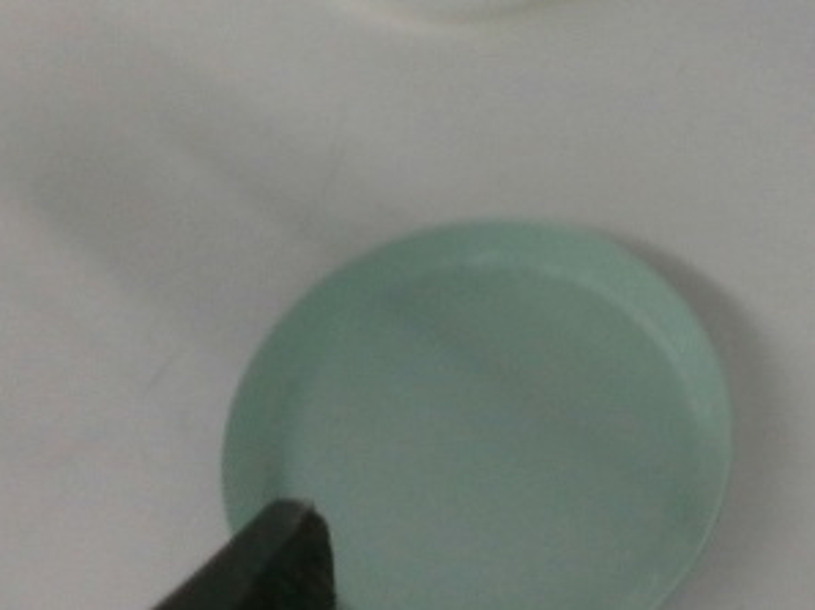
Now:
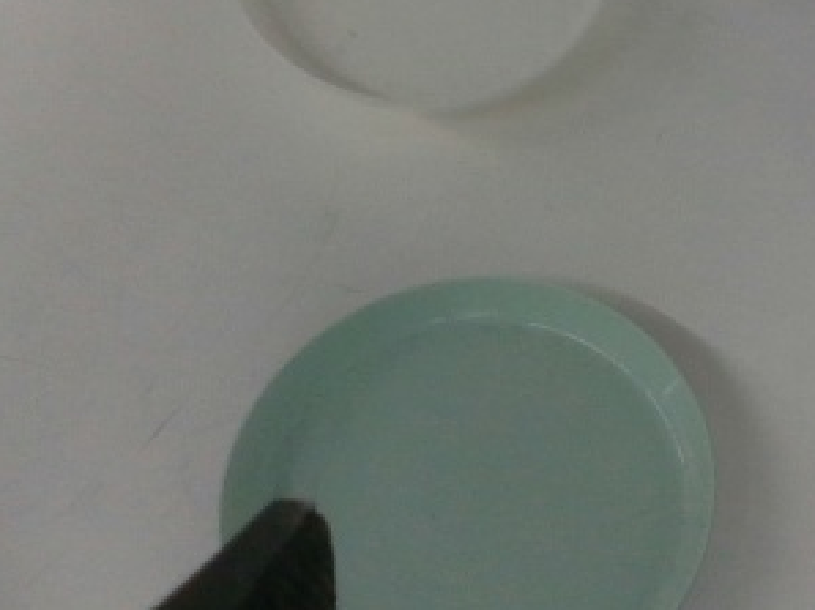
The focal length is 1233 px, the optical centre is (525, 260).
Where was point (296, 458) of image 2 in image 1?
[302, 409]
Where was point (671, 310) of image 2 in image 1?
[691, 258]
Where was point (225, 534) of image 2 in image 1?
[228, 485]
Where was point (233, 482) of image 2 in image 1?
[236, 435]
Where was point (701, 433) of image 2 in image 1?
[721, 389]
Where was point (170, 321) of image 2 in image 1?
[173, 260]
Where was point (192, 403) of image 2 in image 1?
[195, 347]
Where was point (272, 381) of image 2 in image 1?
[276, 327]
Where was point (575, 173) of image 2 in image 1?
[594, 111]
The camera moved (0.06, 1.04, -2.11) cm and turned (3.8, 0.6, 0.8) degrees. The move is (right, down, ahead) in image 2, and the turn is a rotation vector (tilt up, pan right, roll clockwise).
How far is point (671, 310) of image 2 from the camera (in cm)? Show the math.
Match in image 1: (691, 258)
Lens distortion: small
Corrected for the turn = (691, 258) rotated by (-3.8, -0.6, -0.8) degrees = (679, 338)
Disparity in y = 338 - 310 = 28 px
Pixels from centre = 338 - 260 = 78 px
Depth = (focal length * move down - pixels from centre * move ahead) / disparity = (1233 * 1.04 - 78 * (-2.11)) / 28 = (1282.32 - (-164.58)) / 28 = 1446.9 / 28 = 51.7 cm
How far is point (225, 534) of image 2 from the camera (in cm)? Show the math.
Match in image 1: (228, 485)
Lens distortion: small
Corrected for the turn = (228, 485) rotated by (-3.8, -0.6, -0.8) degrees = (214, 576)
Disparity in y = 576 - 534 = 42 px
Pixels from centre = 576 - 260 = 316 px
Depth = (focal length * move down - pixels from centre * move ahead) / disparity = (1233 * 1.04 - 316 * (-2.11)) / 42 = (1282.32 - (-666.76)) / 42 = 1949.08 / 42 = 46.4 cm
